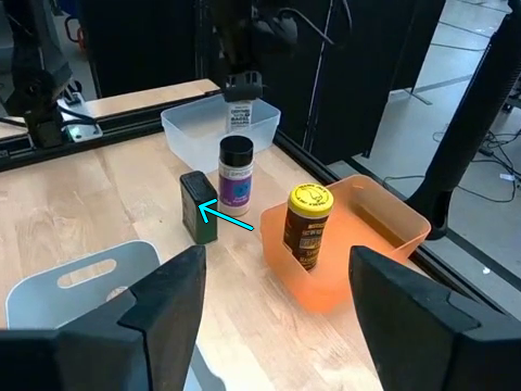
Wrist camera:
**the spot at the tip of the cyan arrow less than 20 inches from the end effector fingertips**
Yes

